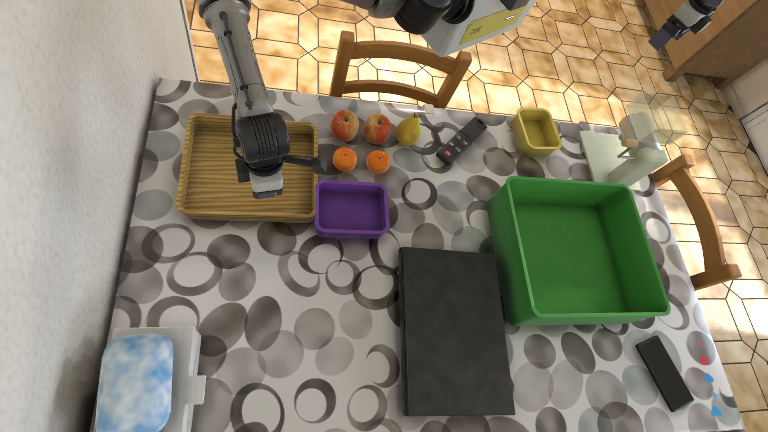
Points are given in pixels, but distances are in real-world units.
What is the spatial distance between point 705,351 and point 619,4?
9.586 feet

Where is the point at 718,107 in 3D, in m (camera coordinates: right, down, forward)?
(2.286, -0.742, 2.943)

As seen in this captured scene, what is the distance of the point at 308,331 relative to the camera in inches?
37.21

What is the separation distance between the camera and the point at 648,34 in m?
3.11

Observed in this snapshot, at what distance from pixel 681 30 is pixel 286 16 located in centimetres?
189.5

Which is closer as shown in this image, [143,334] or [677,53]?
[143,334]

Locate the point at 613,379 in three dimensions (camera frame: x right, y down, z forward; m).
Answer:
(0.571, 0.407, 1.072)

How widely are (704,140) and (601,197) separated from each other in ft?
7.01

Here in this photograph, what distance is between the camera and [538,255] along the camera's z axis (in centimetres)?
116.8

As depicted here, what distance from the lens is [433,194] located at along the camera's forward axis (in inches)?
46.22

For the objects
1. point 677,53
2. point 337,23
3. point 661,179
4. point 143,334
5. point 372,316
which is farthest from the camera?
point 677,53

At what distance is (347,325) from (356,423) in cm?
20.1

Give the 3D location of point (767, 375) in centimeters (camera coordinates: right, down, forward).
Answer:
(188.3, 78.3, 211.4)

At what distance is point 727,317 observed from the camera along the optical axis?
2205 millimetres

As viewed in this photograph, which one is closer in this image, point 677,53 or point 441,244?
point 441,244

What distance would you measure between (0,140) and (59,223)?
184 mm

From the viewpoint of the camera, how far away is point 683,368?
1133 mm

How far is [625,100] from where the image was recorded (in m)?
2.74

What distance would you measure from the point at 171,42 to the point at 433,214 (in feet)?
3.03

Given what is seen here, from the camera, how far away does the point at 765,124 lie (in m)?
2.79

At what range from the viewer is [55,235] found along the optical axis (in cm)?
65.1

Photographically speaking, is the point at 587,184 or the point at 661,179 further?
the point at 661,179

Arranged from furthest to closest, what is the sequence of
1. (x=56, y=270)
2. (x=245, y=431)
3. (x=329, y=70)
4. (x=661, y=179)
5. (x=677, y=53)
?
(x=677, y=53)
(x=329, y=70)
(x=661, y=179)
(x=245, y=431)
(x=56, y=270)
